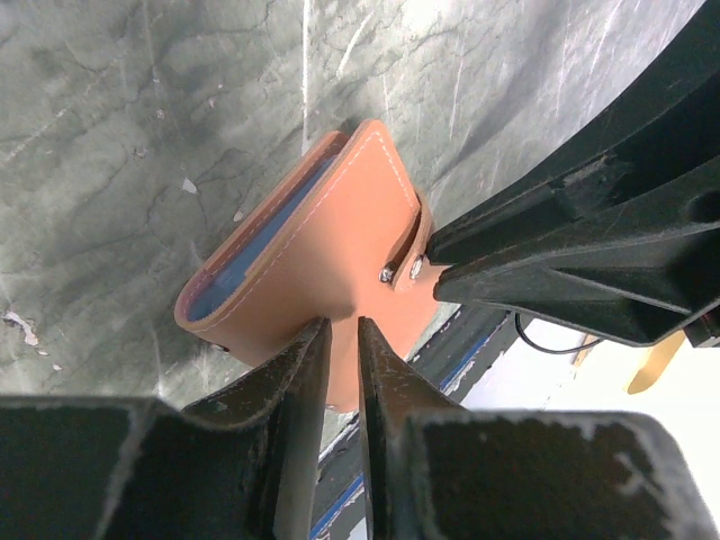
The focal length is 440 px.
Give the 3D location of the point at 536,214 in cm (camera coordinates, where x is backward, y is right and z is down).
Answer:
(-15.0, 6.1, -2.0)

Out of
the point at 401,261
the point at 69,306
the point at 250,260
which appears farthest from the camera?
the point at 401,261

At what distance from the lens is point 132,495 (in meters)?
0.031

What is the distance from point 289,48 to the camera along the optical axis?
11.3 cm

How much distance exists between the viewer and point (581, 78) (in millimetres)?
253

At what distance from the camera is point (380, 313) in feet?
0.553

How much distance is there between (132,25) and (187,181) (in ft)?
0.114

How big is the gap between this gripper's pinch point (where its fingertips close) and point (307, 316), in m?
0.021

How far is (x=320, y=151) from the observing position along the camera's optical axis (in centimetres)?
13.2

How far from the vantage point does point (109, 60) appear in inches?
3.38

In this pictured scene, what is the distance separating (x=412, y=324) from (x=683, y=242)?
101 mm

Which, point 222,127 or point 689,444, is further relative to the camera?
point 689,444

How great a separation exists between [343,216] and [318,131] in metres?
0.027

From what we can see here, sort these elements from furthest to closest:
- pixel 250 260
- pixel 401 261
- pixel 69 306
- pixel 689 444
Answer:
pixel 689 444 → pixel 401 261 → pixel 250 260 → pixel 69 306

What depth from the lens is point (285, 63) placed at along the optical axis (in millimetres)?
114

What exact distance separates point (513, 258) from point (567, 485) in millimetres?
114

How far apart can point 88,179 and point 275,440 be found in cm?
7.0

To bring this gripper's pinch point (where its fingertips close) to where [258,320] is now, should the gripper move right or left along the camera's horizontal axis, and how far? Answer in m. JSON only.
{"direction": "left", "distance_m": 0.029}

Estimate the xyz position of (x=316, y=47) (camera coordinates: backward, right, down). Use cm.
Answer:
(-11.8, -1.1, -6.1)

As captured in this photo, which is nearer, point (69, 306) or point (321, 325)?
point (69, 306)

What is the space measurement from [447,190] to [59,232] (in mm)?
151

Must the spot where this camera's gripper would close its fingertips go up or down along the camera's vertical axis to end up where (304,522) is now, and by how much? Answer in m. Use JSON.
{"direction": "down", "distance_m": 0.035}

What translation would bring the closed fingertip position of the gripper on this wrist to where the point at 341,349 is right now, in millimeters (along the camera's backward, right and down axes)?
(-13, -8, 9)

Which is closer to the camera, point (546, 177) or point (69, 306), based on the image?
point (69, 306)

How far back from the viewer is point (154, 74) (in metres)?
0.093

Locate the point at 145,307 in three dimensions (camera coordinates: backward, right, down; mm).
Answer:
(-116, -56, 9)

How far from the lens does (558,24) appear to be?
206 mm
